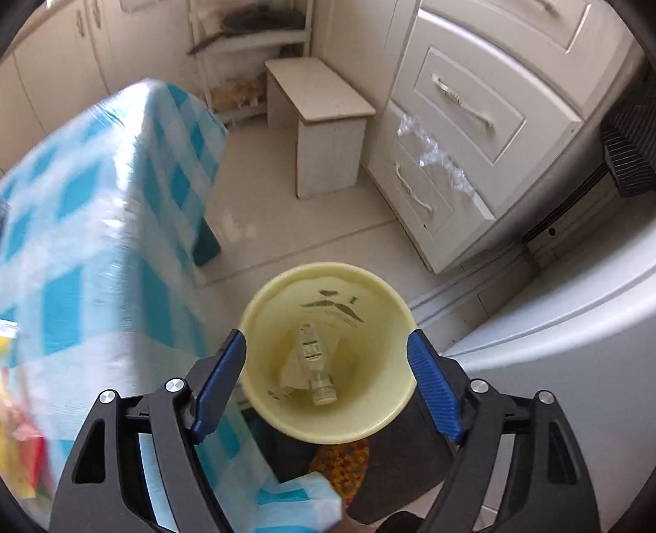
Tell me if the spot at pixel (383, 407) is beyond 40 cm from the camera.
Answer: Nope
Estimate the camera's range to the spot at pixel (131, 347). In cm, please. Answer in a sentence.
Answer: The camera is separated from the spot at pixel (131, 347) by 10 cm.
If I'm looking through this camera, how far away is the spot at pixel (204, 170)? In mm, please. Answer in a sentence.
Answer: In camera coordinates, the spot at pixel (204, 170) has a depth of 407 mm.
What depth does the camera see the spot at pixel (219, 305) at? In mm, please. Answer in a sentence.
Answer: Along the camera's viewing axis, the spot at pixel (219, 305) is 526 mm out.
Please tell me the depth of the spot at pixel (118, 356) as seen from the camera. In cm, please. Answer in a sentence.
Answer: In this image, the depth of the spot at pixel (118, 356) is roughly 9 cm.
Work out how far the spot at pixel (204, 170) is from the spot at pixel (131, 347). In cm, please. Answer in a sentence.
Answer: The real-world distance between the spot at pixel (204, 170) and the spot at pixel (131, 347) is approximately 40 cm.
